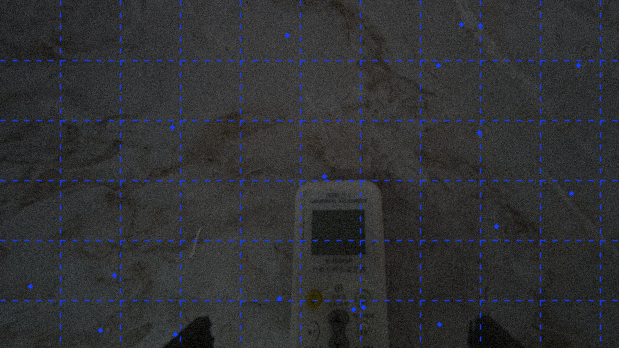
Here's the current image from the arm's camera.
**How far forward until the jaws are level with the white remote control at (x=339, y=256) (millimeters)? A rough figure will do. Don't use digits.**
Fifty-two millimetres

